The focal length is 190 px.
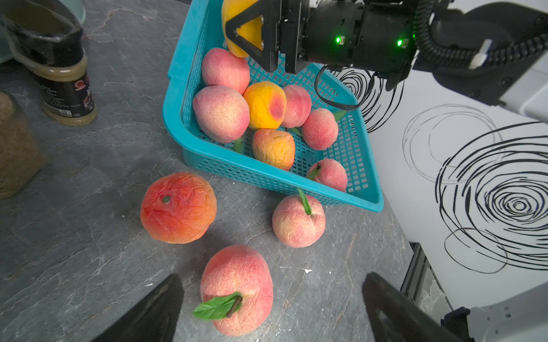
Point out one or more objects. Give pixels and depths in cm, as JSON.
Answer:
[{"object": "pink leafed peach", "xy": [237, 290], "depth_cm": 18.4}, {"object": "orange-red peach", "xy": [177, 207], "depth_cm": 17.5}, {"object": "pink stemmed peach", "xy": [297, 220], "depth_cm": 25.8}]

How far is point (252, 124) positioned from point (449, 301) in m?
0.78

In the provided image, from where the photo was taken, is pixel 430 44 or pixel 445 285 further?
pixel 445 285

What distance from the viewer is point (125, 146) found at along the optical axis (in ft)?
0.74

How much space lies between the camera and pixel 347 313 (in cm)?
33.7

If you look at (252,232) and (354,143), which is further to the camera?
(354,143)

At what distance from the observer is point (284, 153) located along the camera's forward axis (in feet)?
0.95

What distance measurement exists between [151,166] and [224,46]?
220 millimetres

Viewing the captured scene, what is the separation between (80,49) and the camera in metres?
0.15

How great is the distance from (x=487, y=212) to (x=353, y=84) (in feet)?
1.62

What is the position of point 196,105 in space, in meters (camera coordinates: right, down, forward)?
(-0.096, -0.080, 0.244)

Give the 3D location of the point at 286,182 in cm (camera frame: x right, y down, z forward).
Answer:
(1.6, 1.0, 21.4)

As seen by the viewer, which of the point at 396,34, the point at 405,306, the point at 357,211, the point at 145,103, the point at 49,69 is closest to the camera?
the point at 405,306

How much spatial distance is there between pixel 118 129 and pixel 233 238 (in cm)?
19.0

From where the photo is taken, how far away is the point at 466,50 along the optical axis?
0.497 feet

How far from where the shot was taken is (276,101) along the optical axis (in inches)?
11.90

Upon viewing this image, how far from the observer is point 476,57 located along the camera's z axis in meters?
0.15

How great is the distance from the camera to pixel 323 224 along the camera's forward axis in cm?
27.7
